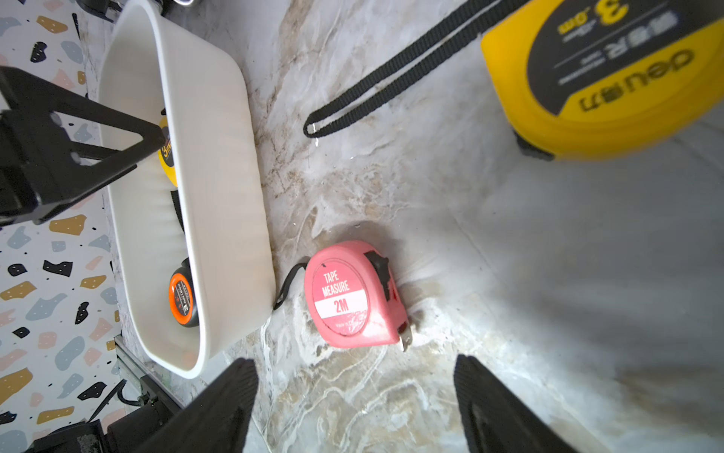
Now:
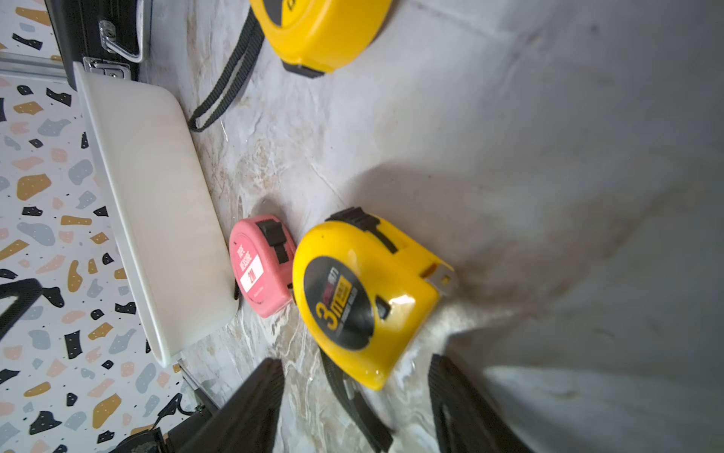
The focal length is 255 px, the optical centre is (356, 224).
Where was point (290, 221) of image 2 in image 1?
[396, 258]
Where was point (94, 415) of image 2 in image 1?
out of view
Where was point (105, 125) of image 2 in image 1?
[177, 89]
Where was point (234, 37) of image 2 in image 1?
[375, 50]
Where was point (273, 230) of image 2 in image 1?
[383, 266]
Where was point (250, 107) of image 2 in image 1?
[374, 128]
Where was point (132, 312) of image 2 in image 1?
[69, 273]
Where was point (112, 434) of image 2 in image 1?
[13, 416]
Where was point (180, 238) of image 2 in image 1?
[235, 237]
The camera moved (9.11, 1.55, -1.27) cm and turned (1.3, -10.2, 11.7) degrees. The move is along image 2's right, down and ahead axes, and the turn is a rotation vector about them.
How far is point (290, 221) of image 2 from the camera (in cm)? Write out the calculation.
In image 1: (396, 258)
Lens distortion: small
Without the rotation = (396, 258) rotated by (-1.3, 10.2, -11.7) degrees = (451, 252)
Shift in x = 451 - 290 = 161 px
Pixels from centre = 451 - 356 = 95 px
Depth = (focal length * move right - pixels from centre * move ahead) / shift = (255 * 9.11 - 95 * (-1.27)) / 161 = (2323.05 - (-120.65)) / 161 = 2443.7 / 161 = 15.2 cm
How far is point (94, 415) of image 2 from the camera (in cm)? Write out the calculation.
In image 1: out of view, so can't triangulate
Depth by eye ~ 57.7 cm
